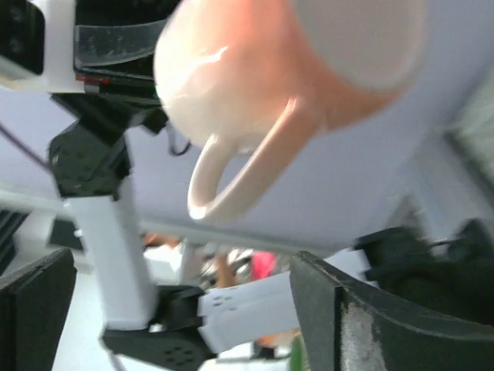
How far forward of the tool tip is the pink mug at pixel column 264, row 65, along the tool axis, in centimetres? 3.7 centimetres forward.
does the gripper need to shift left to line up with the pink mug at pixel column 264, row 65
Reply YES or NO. NO
